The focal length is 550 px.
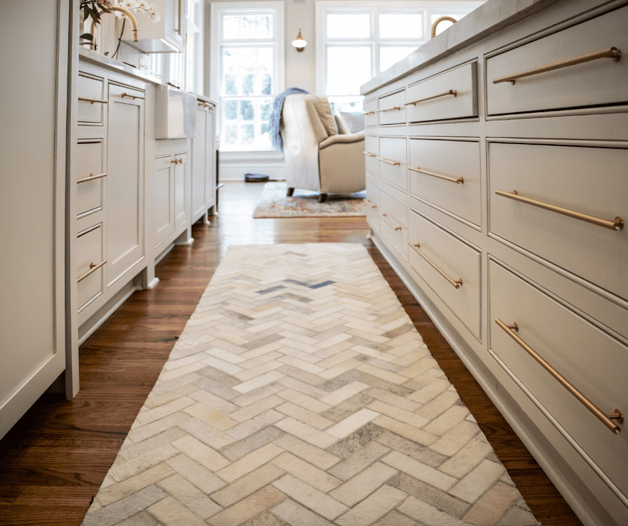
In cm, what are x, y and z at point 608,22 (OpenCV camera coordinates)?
(43, -35, 80)

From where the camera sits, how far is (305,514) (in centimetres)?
98

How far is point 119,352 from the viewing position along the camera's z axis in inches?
70.5

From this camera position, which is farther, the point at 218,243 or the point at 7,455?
the point at 218,243

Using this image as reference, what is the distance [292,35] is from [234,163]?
2105mm

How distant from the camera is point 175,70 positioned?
256 inches

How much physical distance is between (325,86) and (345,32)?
0.85m

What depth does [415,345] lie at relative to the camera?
1820 mm

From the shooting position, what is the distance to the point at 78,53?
145 centimetres

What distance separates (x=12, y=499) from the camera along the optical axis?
1033mm

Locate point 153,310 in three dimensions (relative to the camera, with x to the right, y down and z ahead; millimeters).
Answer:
(-653, 191, 2242)

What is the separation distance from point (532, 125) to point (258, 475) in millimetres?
881

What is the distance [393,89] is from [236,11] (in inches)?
258

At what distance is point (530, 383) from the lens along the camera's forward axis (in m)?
1.12

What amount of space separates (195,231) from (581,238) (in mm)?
3490

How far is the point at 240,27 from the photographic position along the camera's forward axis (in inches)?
328

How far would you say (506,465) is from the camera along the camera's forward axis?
1137 millimetres

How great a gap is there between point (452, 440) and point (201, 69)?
7712 millimetres

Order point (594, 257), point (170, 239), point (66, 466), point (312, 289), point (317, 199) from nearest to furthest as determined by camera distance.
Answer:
1. point (594, 257)
2. point (66, 466)
3. point (312, 289)
4. point (170, 239)
5. point (317, 199)

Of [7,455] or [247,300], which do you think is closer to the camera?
[7,455]

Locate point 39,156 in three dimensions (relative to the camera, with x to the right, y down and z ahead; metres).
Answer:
(-0.60, -0.23, 1.21)

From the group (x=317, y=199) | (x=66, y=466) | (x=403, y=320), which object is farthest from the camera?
(x=317, y=199)

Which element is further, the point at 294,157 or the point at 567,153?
the point at 294,157
